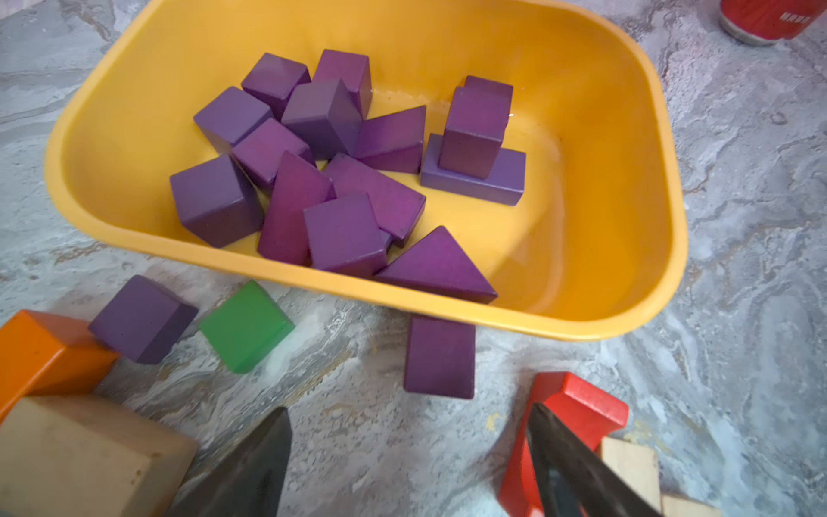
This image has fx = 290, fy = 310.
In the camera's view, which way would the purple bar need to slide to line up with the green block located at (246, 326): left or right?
left

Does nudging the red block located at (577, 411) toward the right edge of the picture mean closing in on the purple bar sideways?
no

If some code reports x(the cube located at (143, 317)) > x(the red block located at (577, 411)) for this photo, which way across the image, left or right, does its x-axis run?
left

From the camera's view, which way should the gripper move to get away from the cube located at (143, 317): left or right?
right

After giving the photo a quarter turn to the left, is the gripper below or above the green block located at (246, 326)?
above

